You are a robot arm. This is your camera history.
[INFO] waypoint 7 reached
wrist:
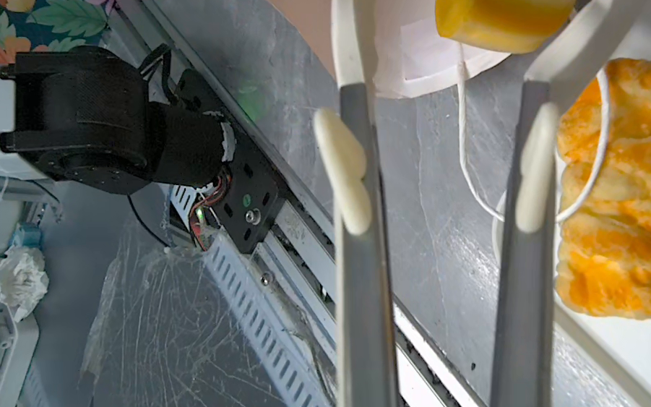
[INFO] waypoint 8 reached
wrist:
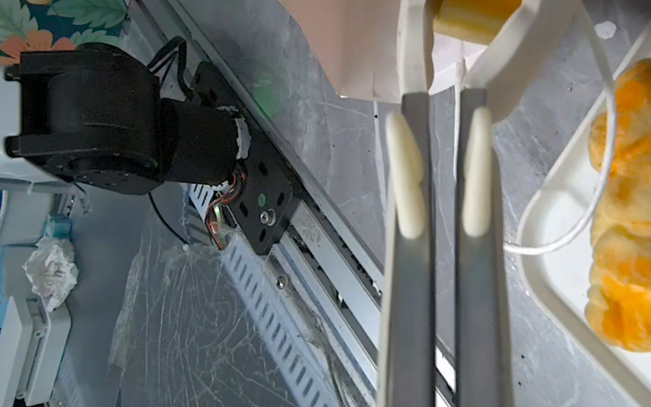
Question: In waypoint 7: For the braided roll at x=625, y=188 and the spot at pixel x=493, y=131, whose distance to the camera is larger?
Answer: the spot at pixel x=493, y=131

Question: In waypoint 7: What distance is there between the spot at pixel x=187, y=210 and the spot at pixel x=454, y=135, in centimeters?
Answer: roughly 31.0 centimetres

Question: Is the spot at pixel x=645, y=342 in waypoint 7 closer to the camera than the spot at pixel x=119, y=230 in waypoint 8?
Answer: yes

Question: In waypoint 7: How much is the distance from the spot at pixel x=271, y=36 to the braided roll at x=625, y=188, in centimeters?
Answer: roughly 35.5 centimetres

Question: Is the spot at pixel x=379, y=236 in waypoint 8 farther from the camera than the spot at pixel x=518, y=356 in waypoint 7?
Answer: yes

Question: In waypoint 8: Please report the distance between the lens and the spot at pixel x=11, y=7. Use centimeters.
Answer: roughly 65.4 centimetres

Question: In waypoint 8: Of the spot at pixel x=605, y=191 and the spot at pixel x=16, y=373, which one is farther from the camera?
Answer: the spot at pixel x=16, y=373

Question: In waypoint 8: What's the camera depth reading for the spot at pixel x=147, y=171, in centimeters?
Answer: roughly 39.4 centimetres

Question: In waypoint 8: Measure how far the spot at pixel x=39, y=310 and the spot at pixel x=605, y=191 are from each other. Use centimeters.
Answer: roughly 79.2 centimetres

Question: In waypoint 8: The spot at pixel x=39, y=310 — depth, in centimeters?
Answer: roughly 78.3 centimetres

